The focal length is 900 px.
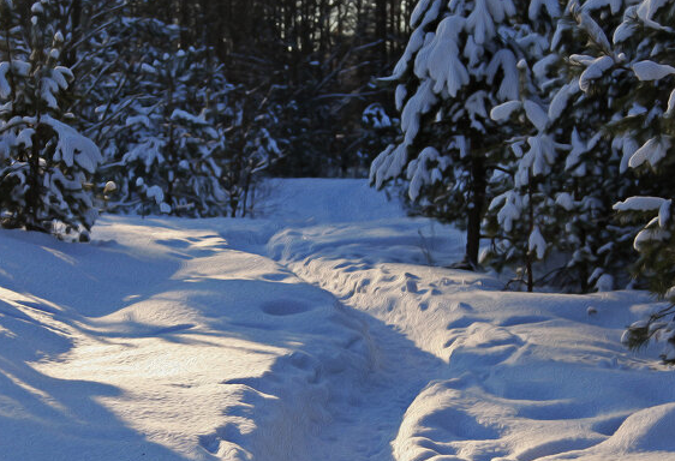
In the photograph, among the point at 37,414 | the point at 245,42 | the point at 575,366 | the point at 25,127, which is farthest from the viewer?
the point at 245,42

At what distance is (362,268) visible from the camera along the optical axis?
1370cm

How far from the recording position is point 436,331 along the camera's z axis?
9.49 metres

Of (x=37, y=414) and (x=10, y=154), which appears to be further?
(x=10, y=154)

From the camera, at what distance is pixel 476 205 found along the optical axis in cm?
1363

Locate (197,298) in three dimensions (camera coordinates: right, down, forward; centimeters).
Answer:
(-145, 70, 931)

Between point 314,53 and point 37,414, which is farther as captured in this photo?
point 314,53

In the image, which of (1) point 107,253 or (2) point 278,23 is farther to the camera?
(2) point 278,23

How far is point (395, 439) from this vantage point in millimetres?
6167

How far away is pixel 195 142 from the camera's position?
71.2ft

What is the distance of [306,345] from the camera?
779 centimetres

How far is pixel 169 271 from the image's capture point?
38.5 feet

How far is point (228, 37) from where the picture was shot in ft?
103

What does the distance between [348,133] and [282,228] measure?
1198 cm

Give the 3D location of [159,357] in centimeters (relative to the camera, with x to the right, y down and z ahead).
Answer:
(-139, 98, 698)

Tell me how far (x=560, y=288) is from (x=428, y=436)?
6623mm

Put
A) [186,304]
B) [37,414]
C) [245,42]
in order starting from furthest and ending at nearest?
[245,42] → [186,304] → [37,414]

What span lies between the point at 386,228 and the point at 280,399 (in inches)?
485

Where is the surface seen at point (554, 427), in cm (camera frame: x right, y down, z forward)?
(138, 127, 585)

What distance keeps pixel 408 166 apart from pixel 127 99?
9904 millimetres

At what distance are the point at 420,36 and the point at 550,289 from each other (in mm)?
4200

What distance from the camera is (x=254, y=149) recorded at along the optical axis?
2448cm

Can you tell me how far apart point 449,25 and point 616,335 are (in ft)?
18.9
